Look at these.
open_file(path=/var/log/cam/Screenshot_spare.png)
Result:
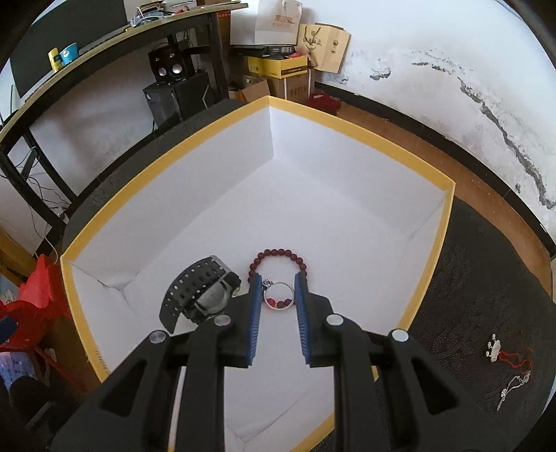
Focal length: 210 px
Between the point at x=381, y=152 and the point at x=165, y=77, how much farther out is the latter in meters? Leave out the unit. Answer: 0.531
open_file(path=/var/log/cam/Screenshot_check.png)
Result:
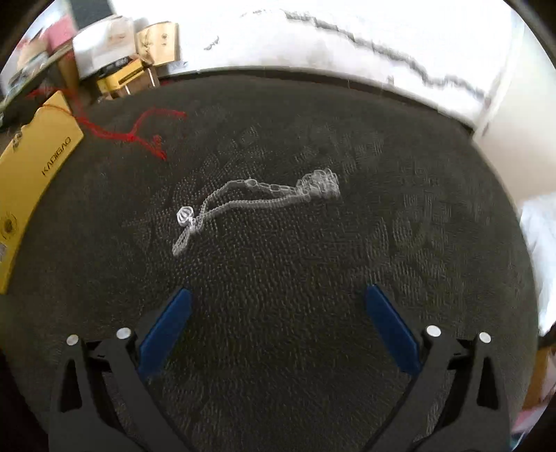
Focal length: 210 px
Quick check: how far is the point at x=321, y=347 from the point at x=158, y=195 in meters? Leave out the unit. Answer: 0.157
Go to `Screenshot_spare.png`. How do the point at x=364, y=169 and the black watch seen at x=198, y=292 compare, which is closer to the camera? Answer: black watch seen at x=198, y=292
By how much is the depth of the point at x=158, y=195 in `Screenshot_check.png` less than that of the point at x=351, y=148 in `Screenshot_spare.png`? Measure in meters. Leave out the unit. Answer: 0.064
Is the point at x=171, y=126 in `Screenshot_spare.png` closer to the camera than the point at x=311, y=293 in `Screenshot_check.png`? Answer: No.
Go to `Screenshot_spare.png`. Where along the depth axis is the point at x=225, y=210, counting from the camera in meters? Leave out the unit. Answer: 0.271
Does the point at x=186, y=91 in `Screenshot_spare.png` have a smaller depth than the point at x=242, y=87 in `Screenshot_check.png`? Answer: No.
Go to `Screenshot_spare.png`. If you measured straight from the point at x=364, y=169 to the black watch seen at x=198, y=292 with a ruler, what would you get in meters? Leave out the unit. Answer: 0.208
